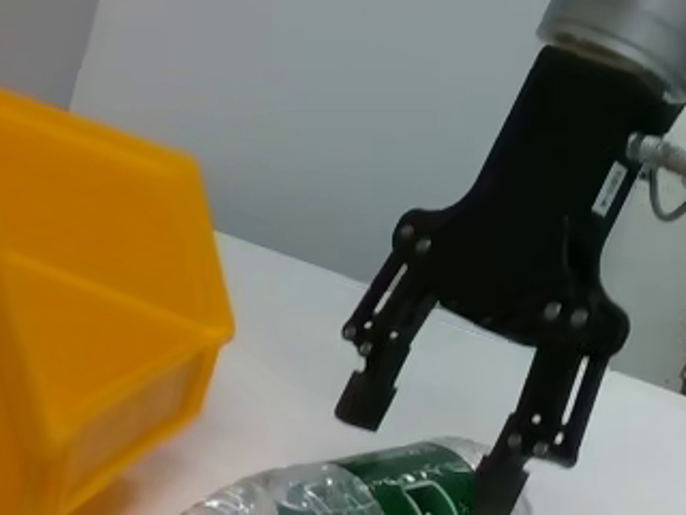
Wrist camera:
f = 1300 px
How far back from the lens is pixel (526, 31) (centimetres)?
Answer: about 88.8 cm
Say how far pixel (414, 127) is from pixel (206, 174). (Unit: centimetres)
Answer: about 15.0 cm
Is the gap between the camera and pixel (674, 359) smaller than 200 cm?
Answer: no
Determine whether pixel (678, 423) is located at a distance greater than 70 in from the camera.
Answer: no
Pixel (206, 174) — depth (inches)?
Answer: about 36.4 in
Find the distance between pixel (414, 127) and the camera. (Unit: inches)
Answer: about 35.8 in
